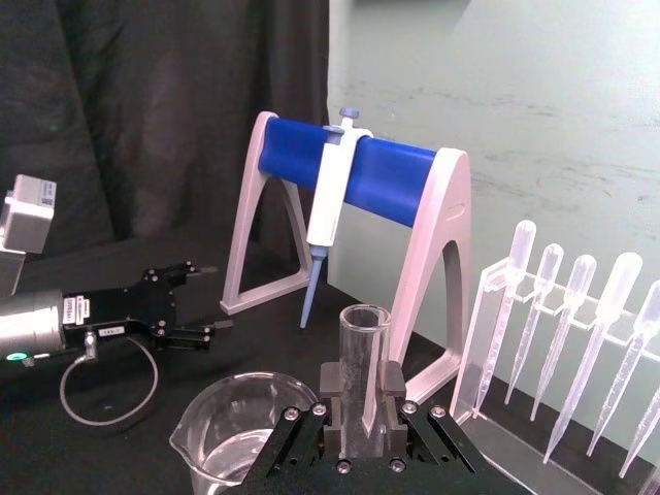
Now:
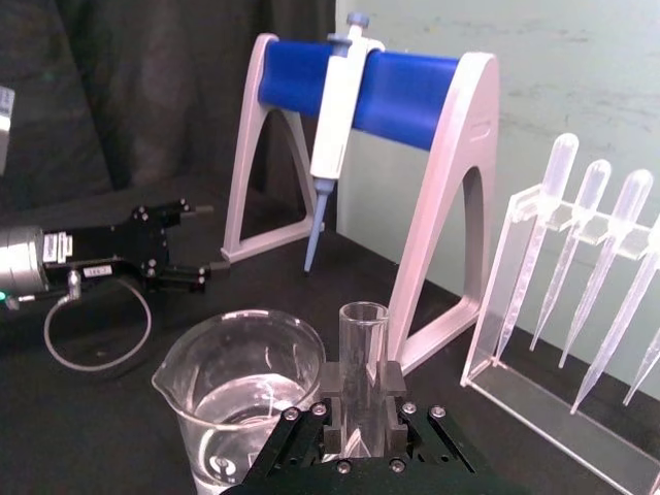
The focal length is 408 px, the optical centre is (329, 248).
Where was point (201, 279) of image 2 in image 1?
[206, 338]
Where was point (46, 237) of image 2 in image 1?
[66, 300]
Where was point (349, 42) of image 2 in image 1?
[341, 132]
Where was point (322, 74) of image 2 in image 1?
[317, 156]
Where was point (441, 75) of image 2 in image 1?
[422, 164]
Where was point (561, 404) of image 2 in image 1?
[535, 454]
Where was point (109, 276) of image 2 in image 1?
[121, 335]
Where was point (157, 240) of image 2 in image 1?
[166, 301]
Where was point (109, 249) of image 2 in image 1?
[123, 310]
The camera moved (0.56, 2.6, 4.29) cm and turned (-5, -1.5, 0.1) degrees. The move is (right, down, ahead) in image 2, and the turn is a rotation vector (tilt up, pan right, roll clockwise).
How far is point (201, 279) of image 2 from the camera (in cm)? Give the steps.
Same point in image 1: (206, 338)
Lens distortion: small
With the camera's turn undone = (206, 338) rotated by (5, 1.5, -0.1) degrees = (219, 301)
Shift in y = 301 - 279 = 22 px
Pixels from centre = 301 - 248 = 53 px
Depth = (focal length * move down - pixels from centre * move ahead) / shift = (408 * 2.6 - 53 * 4.29) / 22 = (1060.8 - 227.37) / 22 = 833.43 / 22 = 37.9 cm
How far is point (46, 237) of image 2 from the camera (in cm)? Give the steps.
Same point in image 1: (66, 300)
Lens distortion: small
With the camera's turn undone = (66, 300) rotated by (5, 1.5, -0.1) degrees = (83, 264)
Shift in x = 83 - 46 = 37 px
Pixels from centre = 83 - 329 = -246 px
Depth = (focal length * move right - pixels from centre * move ahead) / shift = (408 * 0.56 - (-246) * 4.29) / 37 = (228.48 - (-1055.34)) / 37 = 1283.82 / 37 = 34.7 cm
